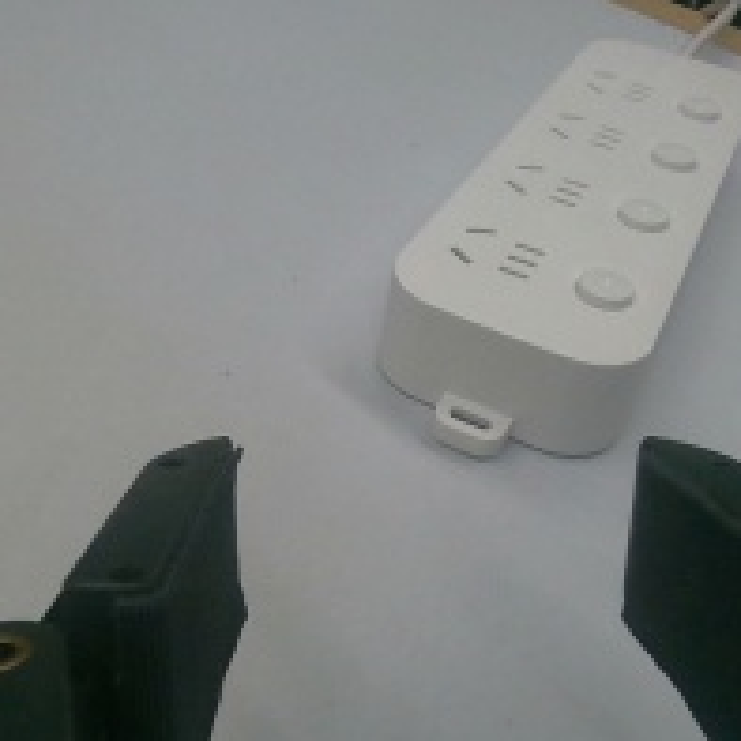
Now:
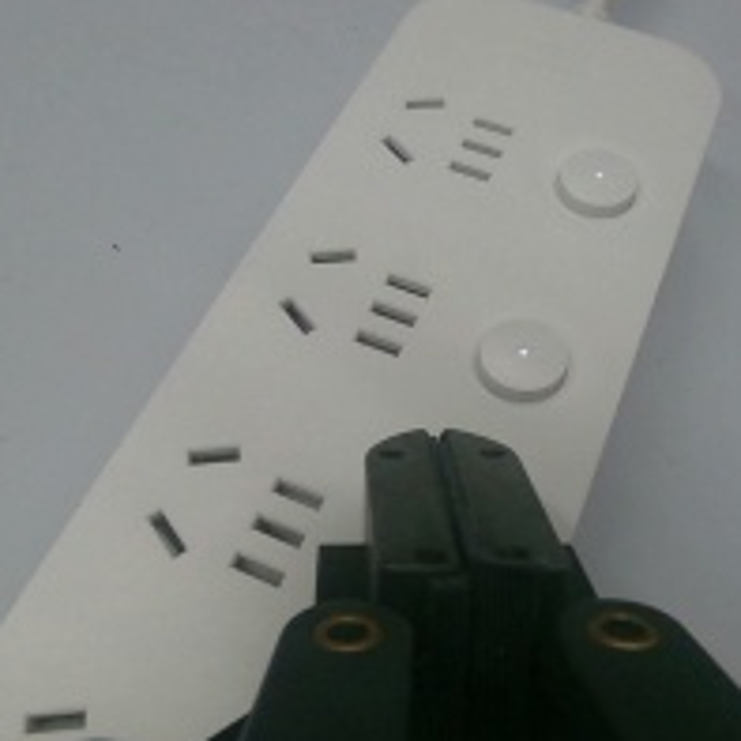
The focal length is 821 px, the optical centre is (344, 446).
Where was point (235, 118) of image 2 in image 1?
[435, 153]
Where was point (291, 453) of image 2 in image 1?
[529, 226]
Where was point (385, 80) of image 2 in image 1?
[544, 117]
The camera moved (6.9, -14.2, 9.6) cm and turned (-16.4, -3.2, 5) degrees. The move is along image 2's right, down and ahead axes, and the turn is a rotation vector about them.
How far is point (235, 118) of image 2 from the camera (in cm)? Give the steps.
Same point in image 1: (435, 153)
Lens distortion: small
Corrected for the turn = (435, 153) rotated by (16.4, 3.2, -5) degrees = (459, -166)
Disparity in y = -166 − 118 = -284 px
Pixels from centre = -166 − 446 = -612 px
Depth = (focal length × move down − pixels from centre × move ahead) ÷ disparity = (821 × (-14.2) − (-612) × 9.6) ÷ (-284) = (-11658.2 − (-5875.2)) ÷ (-284) = -5783 ÷ (-284) = 20.4 cm
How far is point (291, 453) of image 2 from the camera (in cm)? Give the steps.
Same point in image 1: (529, 226)
Lens distortion: small
Corrected for the turn = (529, 226) rotated by (16.4, 3.2, -5) degrees = (573, -82)
Disparity in y = -82 − 453 = -535 px
Pixels from centre = -82 − 446 = -528 px
Depth = (focal length × move down − pixels from centre × move ahead) ÷ disparity = (821 × (-14.2) − (-528) × 9.6) ÷ (-535) = (-11658.2 − (-5068.8)) ÷ (-535) = -6589.4 ÷ (-535) = 12.3 cm
